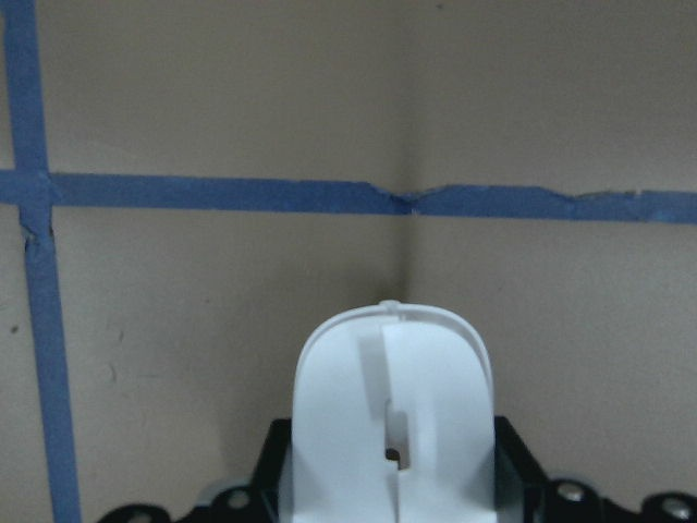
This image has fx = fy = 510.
### Who's closer to the camera, the white mouse at (392,426) or pixel (163,302)?
white mouse at (392,426)

### From where this photo was taken, how far away is pixel (290,360), in cm? Number only.
16.9

### Checking: how far is pixel (195,283) from my camera right now, in cm? Number only.
16.2

### From the camera's point of view, is pixel (628,485) more than 9 cm away? Reply YES or NO.
YES.

### Let me know the depth of pixel (510,216). Use cm. Number only.
16.0

### Camera-to-pixel (301,136) range, in cm? Number only.
15.3

### Need depth of pixel (569,406) from the camera. Use cm. Number only.
17.4

### what is distance between the white mouse at (392,426) and pixel (628,485)
Use cm. Number only.
10.4

